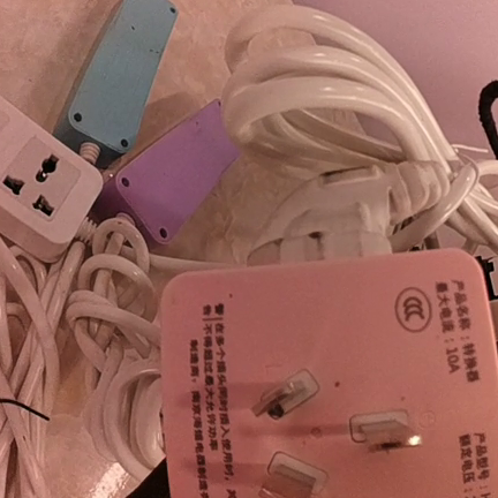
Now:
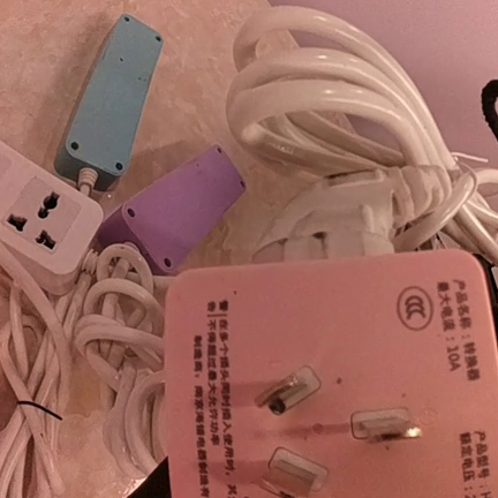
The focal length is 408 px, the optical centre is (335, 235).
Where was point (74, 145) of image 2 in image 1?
[77, 117]
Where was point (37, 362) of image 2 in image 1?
[21, 356]
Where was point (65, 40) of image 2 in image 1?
[73, 4]
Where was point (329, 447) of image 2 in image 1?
moved
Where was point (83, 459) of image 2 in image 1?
[70, 463]
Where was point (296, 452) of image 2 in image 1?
moved
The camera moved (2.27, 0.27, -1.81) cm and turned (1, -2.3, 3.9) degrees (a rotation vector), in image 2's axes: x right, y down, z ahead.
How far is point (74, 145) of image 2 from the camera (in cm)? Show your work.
Same point in image 1: (77, 117)
Lens distortion: too large to triangulate
Depth ≈ 23.0 cm
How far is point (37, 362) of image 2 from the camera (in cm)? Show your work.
Same point in image 1: (21, 356)
Lens distortion: too large to triangulate
Depth ≈ 19.1 cm
